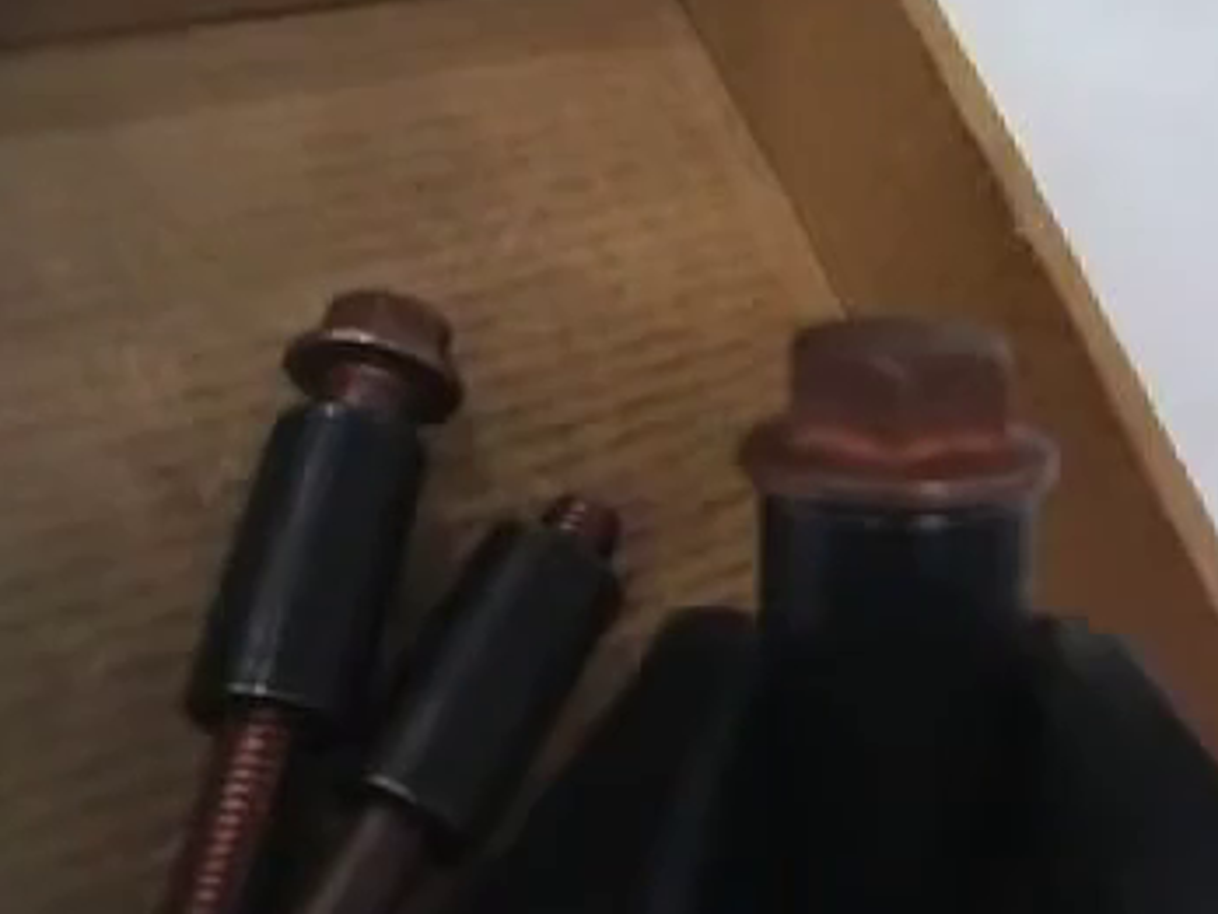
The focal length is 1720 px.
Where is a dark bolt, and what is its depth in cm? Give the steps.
Pixel: (285, 660)
Edge pixels: (210, 614), (367, 664)
Size in pixels = √((367 - 210)² + (664 - 614)²) = 165 px
True size ≈ 1.7 cm
Distance from the camera = focal length · true size / size in pixels = 1720 · 1.7 / 165 = 17.7 cm
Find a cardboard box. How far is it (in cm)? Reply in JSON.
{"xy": [565, 47], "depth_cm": 25.2}
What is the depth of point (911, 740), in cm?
10.4
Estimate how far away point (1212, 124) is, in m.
0.307
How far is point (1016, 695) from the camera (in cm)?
10.8
